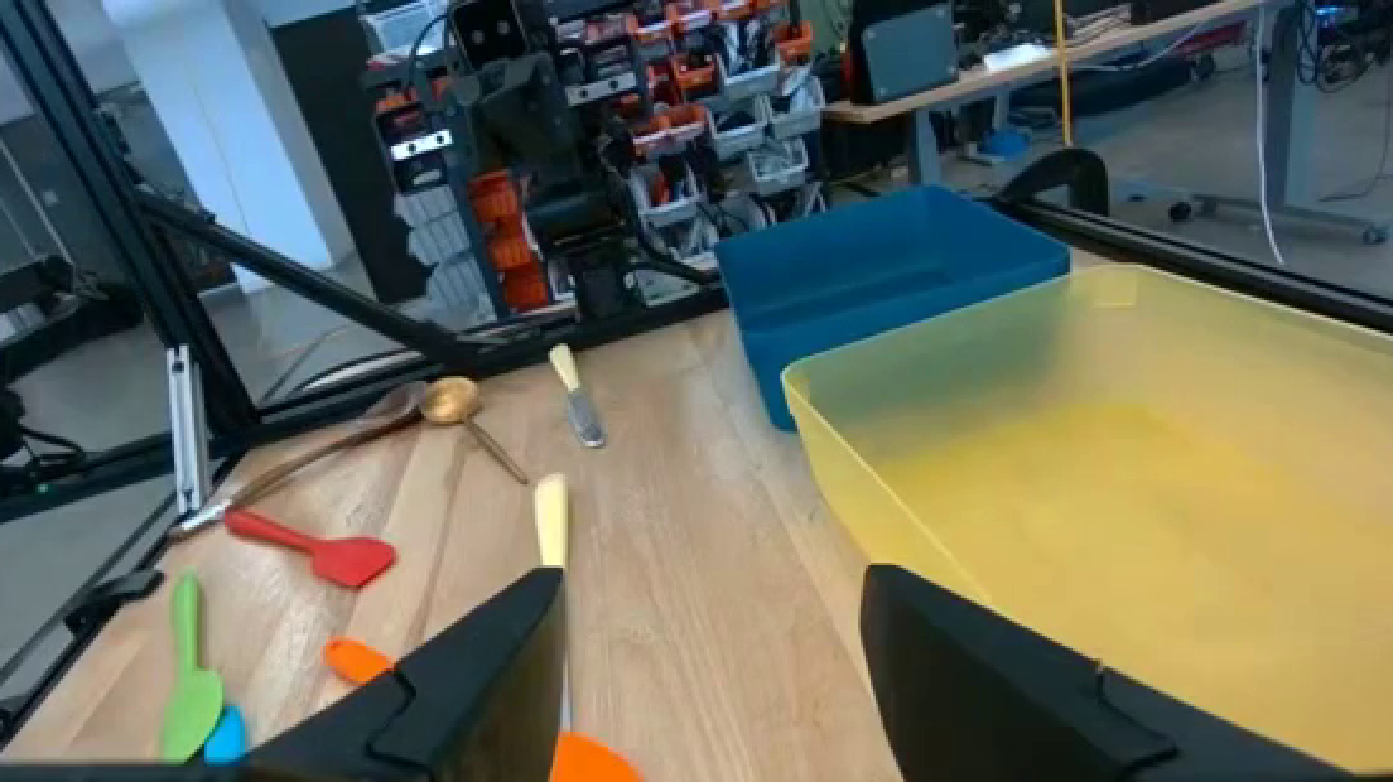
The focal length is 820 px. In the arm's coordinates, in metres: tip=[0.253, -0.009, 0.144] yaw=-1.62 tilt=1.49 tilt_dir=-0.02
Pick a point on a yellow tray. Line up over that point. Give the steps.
Yellow tray: at (1124, 450)
Going straight down, the gripper lands: below the picture
Error right in the picture ≈ 0.185 m
Error up in the picture ≈ 0.256 m
Picture right, in the arm's axes = (cos(yaw), sin(yaw)) = (cos(-1.62), sin(-1.62)) = (-0.049, -0.999)
Picture up, in the arm's axes = (-sin(yaw), cos(yaw)) = (0.999, -0.049)
Move = error right * picture right + error up * picture up = 0.185 * (-0.049, -0.999) + 0.256 * (0.999, -0.049) = (0.247, -0.197) m
New position = tip + move = (0.253, -0.009) + (0.247, -0.197) = (0.500, -0.206) m
Distance to move = sqrt(0.247^2 + (-0.197)^2) = 0.316 m
Lined up to begin with (within 0.02 m)? 0.316 >= 0.02, so no
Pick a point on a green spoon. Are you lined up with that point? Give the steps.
Green spoon: at (200, 684)
Going straight down, the gripper lands: below the picture
Error right in the picture ≈ -0.281 m
Error up in the picture ≈ 0.227 m
Picture right, in the arm's axes = (cos(yaw), sin(yaw)) = (cos(-1.62), sin(-1.62)) = (-0.049, -0.999)
Picture up, in the arm's axes = (-sin(yaw), cos(yaw)) = (0.999, -0.049)
Move = error right * picture right + error up * picture up = -0.281 * (-0.049, -0.999) + 0.227 * (0.999, -0.049) = (0.241, 0.270) m
New position = tip + move = (0.253, -0.009) + (0.241, 0.270) = (0.494, 0.261) m
Distance to move = sqrt(0.241^2 + 0.270^2) = 0.362 m
Lined up (within 0.02 m)? 0.362 >= 0.02, so no
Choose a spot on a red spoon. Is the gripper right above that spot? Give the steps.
Red spoon: at (352, 558)
Going straight down, the gripper lands: below the picture
Error right in the picture ≈ -0.232 m
Error up in the picture ≈ 0.329 m
Picture right, in the arm's axes = (cos(yaw), sin(yaw)) = (cos(-1.62), sin(-1.62)) = (-0.049, -0.999)
Picture up, in the arm's axes = (-sin(yaw), cos(yaw)) = (0.999, -0.049)
Move = error right * picture right + error up * picture up = -0.232 * (-0.049, -0.999) + 0.329 * (0.999, -0.049) = (0.340, 0.216) m
New position = tip + move = (0.253, -0.009) + (0.340, 0.216) = (0.593, 0.207) m
Distance to move = sqrt(0.340^2 + 0.216^2) = 0.403 m
Lined up (within 0.02 m)? 0.403 >= 0.02, so no
